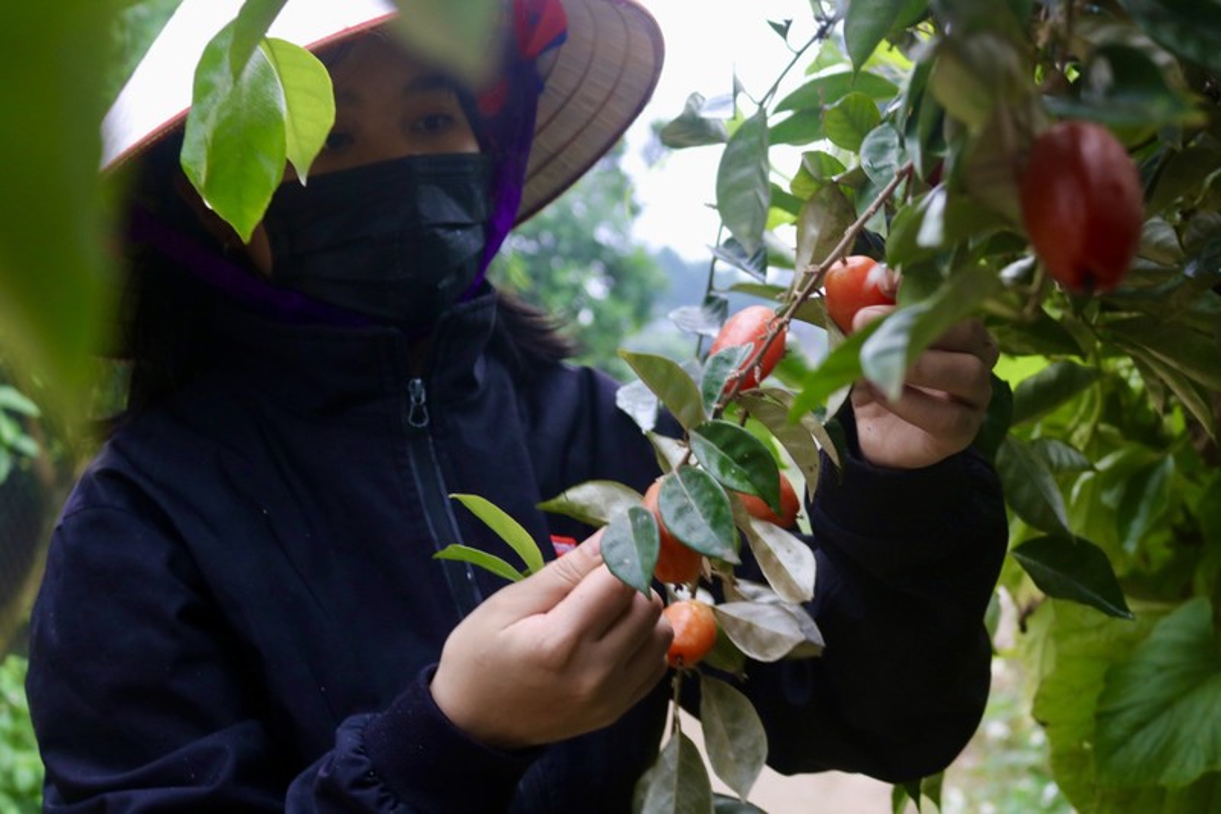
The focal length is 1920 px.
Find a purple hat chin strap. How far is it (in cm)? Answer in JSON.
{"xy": [235, 277], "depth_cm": 125.3}
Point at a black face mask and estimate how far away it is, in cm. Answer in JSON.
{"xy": [385, 235], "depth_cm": 122.8}
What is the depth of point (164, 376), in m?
1.305
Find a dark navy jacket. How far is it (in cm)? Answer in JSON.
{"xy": [348, 602], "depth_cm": 121.8}
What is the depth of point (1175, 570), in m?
1.236
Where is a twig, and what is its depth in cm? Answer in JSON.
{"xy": [814, 284], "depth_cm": 88.6}
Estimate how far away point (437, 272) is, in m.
1.245
